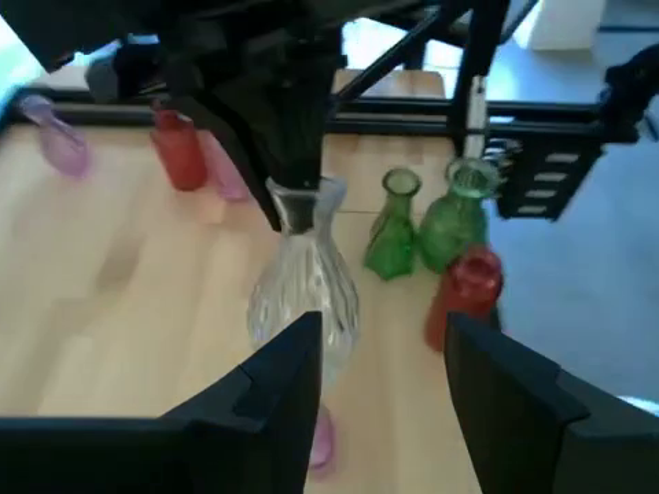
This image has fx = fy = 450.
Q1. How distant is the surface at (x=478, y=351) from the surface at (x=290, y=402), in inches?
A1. approximately 1.5 inches

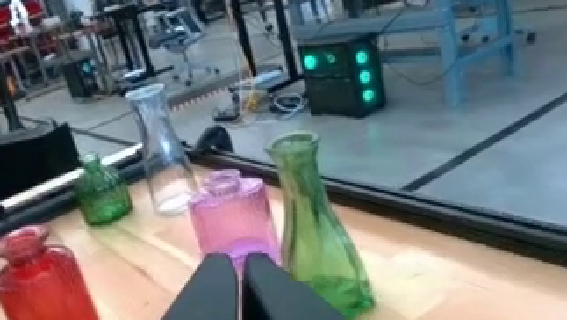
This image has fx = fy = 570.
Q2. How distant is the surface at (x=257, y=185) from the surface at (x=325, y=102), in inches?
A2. approximately 141.0 inches

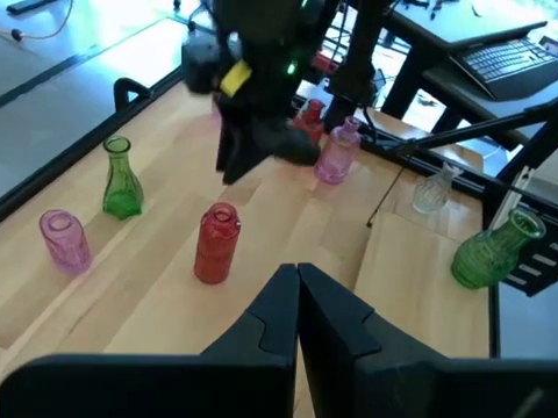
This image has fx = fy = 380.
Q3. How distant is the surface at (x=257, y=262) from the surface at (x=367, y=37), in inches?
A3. approximately 15.6 inches

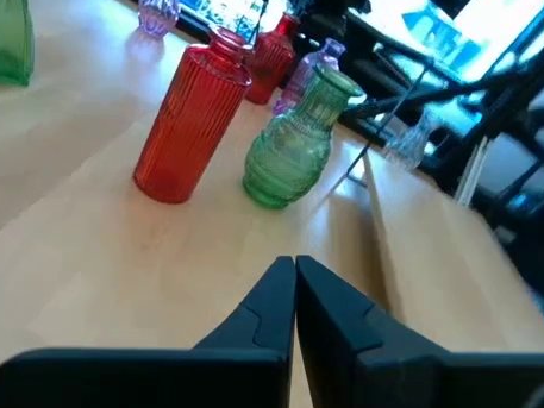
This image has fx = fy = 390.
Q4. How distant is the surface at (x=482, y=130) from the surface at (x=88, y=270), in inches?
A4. approximately 27.1 inches

